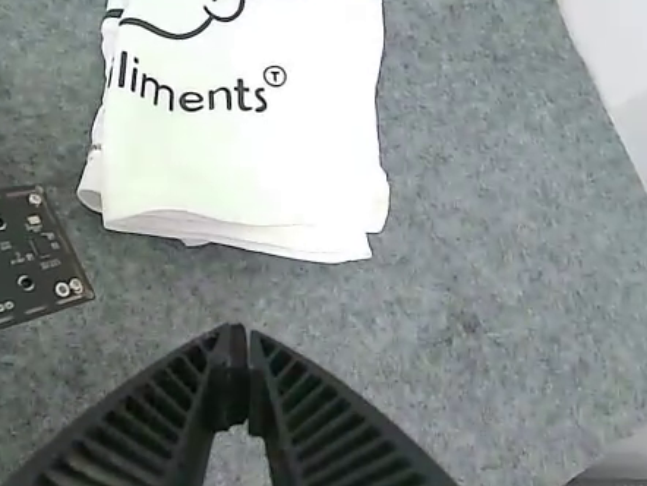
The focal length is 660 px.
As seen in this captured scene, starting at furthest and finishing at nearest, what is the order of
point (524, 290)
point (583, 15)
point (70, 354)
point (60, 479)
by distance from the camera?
point (583, 15)
point (524, 290)
point (70, 354)
point (60, 479)

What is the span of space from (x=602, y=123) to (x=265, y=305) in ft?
0.983

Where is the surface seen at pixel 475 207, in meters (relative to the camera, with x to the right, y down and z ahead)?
(0.093, -0.022, 0.409)

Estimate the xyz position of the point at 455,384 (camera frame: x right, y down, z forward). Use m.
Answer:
(0.073, 0.078, 0.368)

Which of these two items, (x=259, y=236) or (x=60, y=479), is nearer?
(x=60, y=479)

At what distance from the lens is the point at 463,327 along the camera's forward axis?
0.380m

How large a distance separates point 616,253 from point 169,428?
414 mm

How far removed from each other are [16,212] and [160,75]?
143mm

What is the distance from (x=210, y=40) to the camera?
1.106 feet

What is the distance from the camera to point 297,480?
0.093 meters

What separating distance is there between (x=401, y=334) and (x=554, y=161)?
0.178m

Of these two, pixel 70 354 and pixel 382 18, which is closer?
pixel 70 354

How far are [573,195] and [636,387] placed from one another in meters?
0.128

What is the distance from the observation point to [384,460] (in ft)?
0.316

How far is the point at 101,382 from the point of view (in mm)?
285

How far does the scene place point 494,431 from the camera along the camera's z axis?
0.370 meters

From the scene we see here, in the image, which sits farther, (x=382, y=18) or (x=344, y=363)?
(x=382, y=18)

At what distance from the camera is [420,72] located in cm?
42.0

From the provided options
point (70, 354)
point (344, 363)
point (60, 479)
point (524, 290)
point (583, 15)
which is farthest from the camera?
point (583, 15)

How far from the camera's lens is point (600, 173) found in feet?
1.537

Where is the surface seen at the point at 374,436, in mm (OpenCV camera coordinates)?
(8, 30, 102)

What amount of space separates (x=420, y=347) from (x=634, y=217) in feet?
0.684

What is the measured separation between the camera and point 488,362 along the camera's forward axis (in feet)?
1.250
